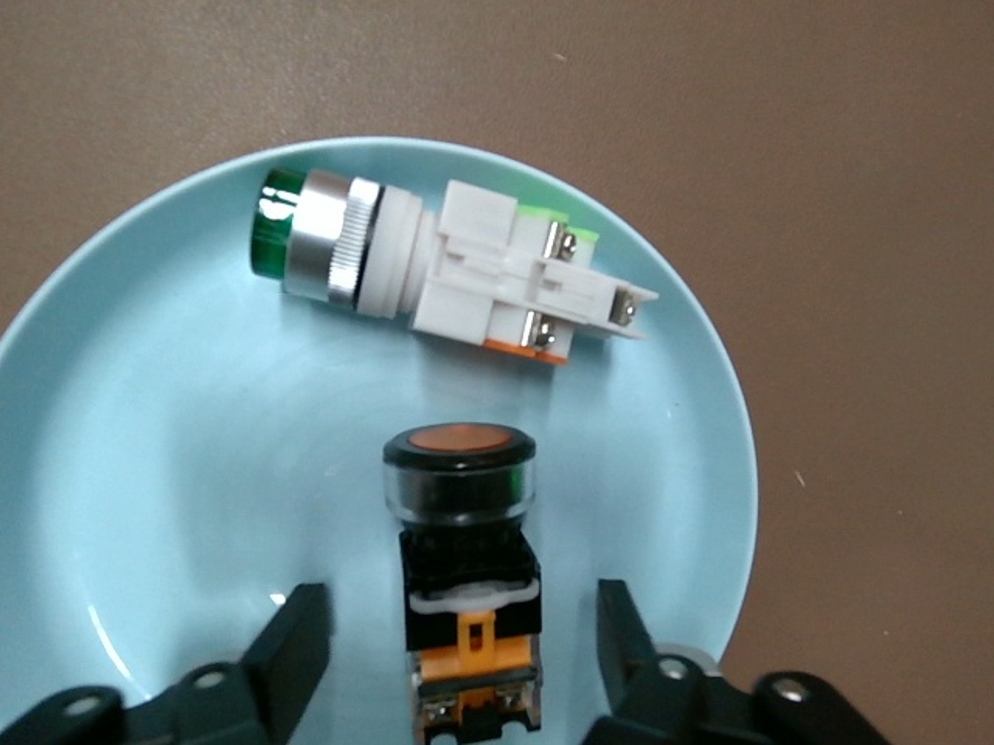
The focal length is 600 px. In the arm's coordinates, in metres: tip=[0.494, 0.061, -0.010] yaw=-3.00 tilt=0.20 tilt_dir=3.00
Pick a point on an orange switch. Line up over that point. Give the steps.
Orange switch: pixel (462, 579)
Going straight down, the gripper lands at: (464, 606)
Error right in the picture ~ -0.004 m
Error up in the picture ~ 0.026 m
Picture right, in the arm's axes = (cos(yaw), sin(yaw)) = (cos(-3.00), sin(-3.00)) = (-0.990, -0.141)
Picture up, in the arm's axes = (-sin(yaw), cos(yaw)) = (0.141, -0.990)
Move = error right * picture right + error up * picture up = -0.004 * (-0.990, -0.141) + 0.026 * (0.141, -0.990) = (0.008, -0.025) m
Goal = tip + move = (0.494, 0.061) + (0.008, -0.025) = (0.502, 0.036) m
Length of the move = sqrt(0.008**2 + (-0.025)**2) = 0.026 m
Lined up before the move (within 0.02 m)? 0.026 >= 0.02, so no
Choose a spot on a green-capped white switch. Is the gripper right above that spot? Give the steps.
Green-capped white switch: pixel (443, 266)
Going straight down, the gripper lands at: (464, 606)
Error right in the picture ~ -0.005 m
Error up in the picture ~ 0.091 m
Picture right, in the arm's axes = (cos(yaw), sin(yaw)) = (cos(-3.00), sin(-3.00)) = (-0.990, -0.141)
Picture up, in the arm's axes = (-sin(yaw), cos(yaw)) = (0.141, -0.990)
Move = error right * picture right + error up * picture up = -0.005 * (-0.990, -0.141) + 0.091 * (0.141, -0.990) = (0.018, -0.089) m
Goal = tip + move = (0.494, 0.061) + (0.018, -0.089) = (0.512, -0.028) m
Length of the move = sqrt(0.018**2 + (-0.089)**2) = 0.091 m
Lined up (within 0.02 m)? 0.091 >= 0.02, so no
